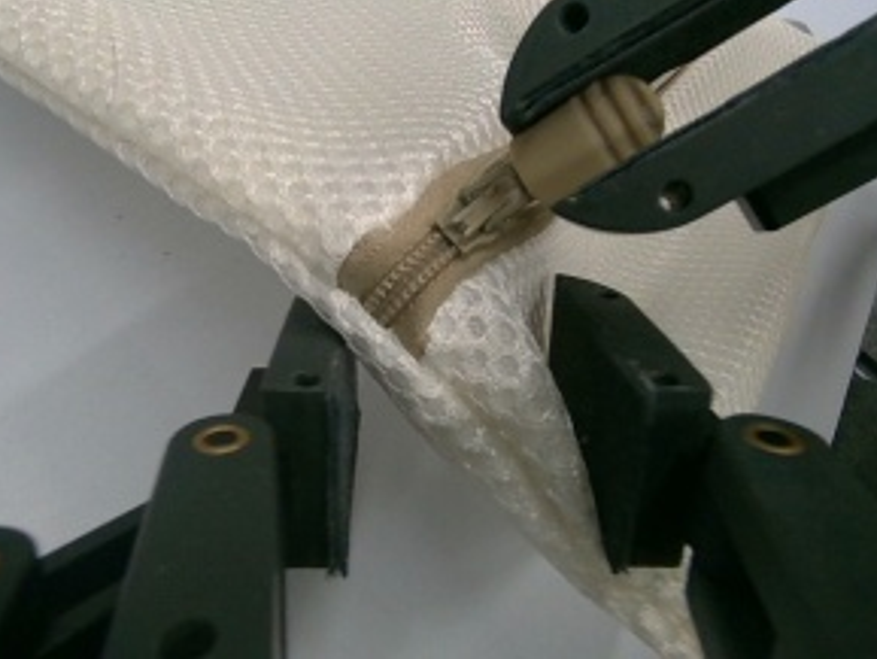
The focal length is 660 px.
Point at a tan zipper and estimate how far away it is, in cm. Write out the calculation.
Pixel: (462, 232)
Opposite edges: (370, 314), (628, 80)
Apparent span = sqrt((628 - 370)**2 + (314 - 80)**2) = 348 px
Actual span ~ 3.9 cm
Depth = focal length * actual span / apparent span = 660 * 3.9 / 348 = 7.4 cm
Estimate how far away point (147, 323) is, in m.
0.128
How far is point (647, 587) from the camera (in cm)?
7.5
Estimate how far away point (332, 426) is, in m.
0.068
